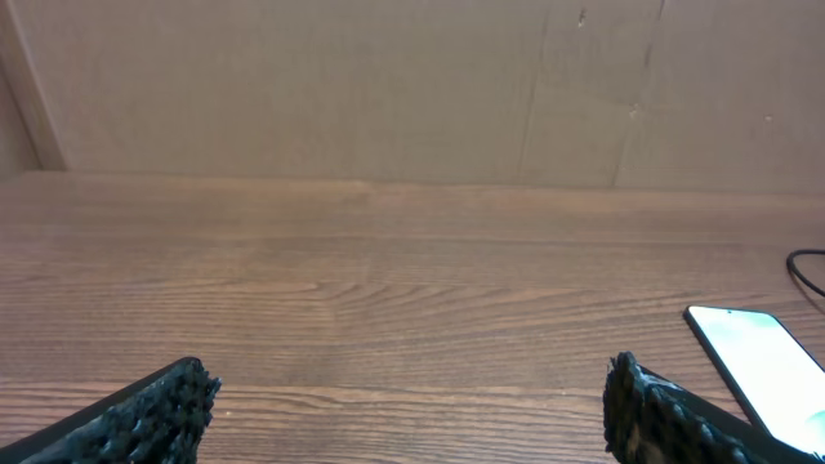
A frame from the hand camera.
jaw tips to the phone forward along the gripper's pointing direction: 17 cm
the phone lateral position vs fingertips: 27 cm right
